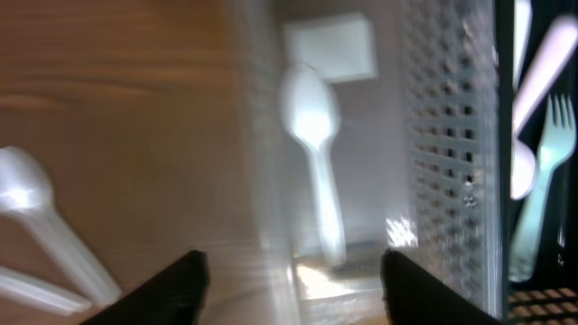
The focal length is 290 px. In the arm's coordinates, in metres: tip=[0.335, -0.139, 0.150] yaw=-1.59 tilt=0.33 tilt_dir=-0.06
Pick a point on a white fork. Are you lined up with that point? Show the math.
White fork: pixel (558, 134)
Spot straight below the gripper: (287, 178)
Error right in the picture ≈ 0.225 m
Error up in the picture ≈ 0.043 m
Picture right, in the arm's axes = (cos(yaw), sin(yaw)) = (cos(-1.59), sin(-1.59)) = (-0.019, -1.000)
Picture up, in the arm's axes = (-sin(yaw), cos(yaw)) = (1.000, -0.019)
Move = error right × picture right + error up × picture up = 0.225 × (-0.019, -1.000) + 0.043 × (1.000, -0.019) = (0.039, -0.226) m
Target = tip + move = (0.335, -0.139) + (0.039, -0.226) = (0.374, -0.365) m
Distance to move = √(0.039² + (-0.226)²) = 0.229 m
Lined up (within 0.02 m)? 0.229 ≥ 0.02, so no
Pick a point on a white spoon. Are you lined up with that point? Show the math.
White spoon: pixel (558, 43)
Spot straight below the gripper: (287, 178)
Error right in the picture ≈ 0.214 m
Error up in the picture ≈ 0.114 m
Picture right, in the arm's axes = (cos(yaw), sin(yaw)) = (cos(-1.59), sin(-1.59)) = (-0.019, -1.000)
Picture up, in the arm's axes = (-sin(yaw), cos(yaw)) = (1.000, -0.019)
Move = error right × picture right + error up × picture up = 0.214 × (-0.019, -1.000) + 0.114 × (1.000, -0.019) = (0.110, -0.216) m
Target = tip + move = (0.335, -0.139) + (0.110, -0.216) = (0.445, -0.355) m
Distance to move = √(0.110² + (-0.216)²) = 0.242 m
Lined up (within 0.02 m)? 0.242 ≥ 0.02, so no
